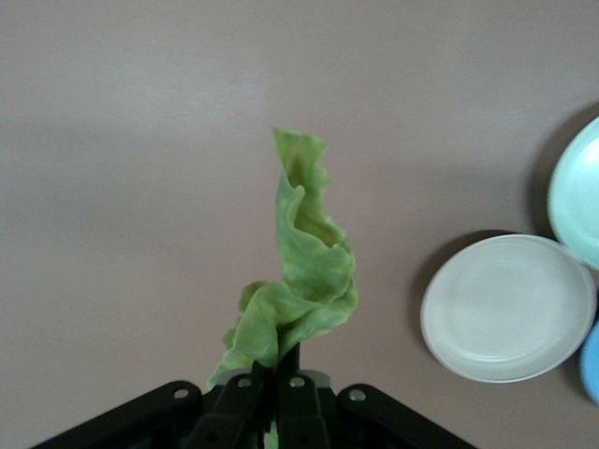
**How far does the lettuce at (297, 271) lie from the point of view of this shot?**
I'd estimate 12.5 cm.

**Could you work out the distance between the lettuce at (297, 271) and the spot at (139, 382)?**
Estimated: 52.3 cm.

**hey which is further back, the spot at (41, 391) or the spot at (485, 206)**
The spot at (41, 391) sits farther back.

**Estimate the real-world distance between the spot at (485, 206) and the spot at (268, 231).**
Approximately 26.3 cm.

